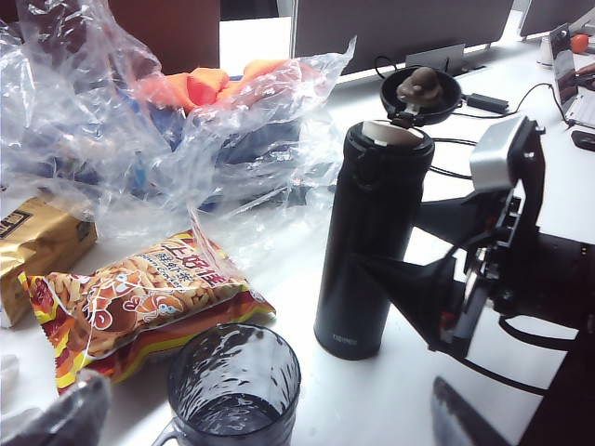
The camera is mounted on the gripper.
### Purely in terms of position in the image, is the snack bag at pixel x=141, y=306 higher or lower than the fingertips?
Higher

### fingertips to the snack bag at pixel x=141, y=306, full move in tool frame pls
Left by 11.7 cm, down by 13.2 cm, forward by 18.6 cm

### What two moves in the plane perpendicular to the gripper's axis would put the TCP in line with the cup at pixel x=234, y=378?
Left by 4.3 cm, down by 16.4 cm

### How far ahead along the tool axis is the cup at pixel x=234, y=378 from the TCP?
14.6 cm

